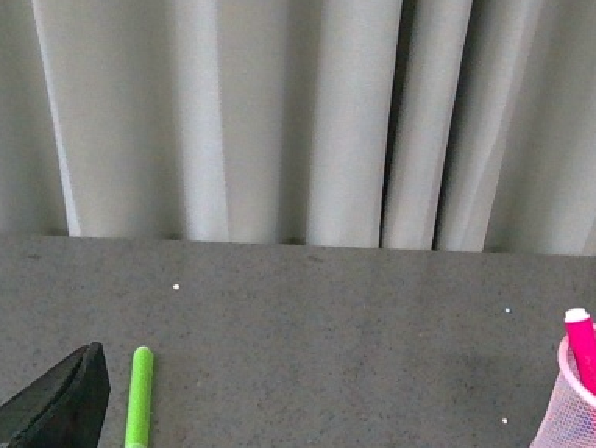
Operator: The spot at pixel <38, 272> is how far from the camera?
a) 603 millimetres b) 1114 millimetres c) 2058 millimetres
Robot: a
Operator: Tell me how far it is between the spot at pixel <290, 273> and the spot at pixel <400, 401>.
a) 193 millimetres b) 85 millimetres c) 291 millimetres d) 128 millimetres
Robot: a
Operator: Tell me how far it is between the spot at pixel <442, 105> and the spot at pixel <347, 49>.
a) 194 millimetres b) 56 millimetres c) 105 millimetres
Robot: c
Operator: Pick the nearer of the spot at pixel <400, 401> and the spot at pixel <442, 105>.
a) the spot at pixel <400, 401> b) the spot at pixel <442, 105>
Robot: a
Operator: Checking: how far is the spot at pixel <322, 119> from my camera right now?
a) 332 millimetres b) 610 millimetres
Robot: b
